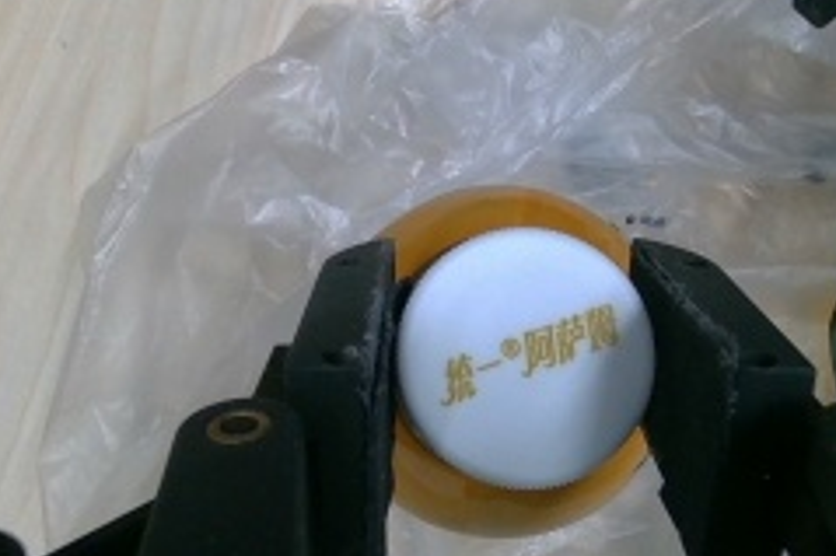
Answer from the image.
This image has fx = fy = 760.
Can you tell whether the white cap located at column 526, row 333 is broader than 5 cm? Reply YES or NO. NO.
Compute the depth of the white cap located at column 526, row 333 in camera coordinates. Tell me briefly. I'd estimate 9.1 cm.
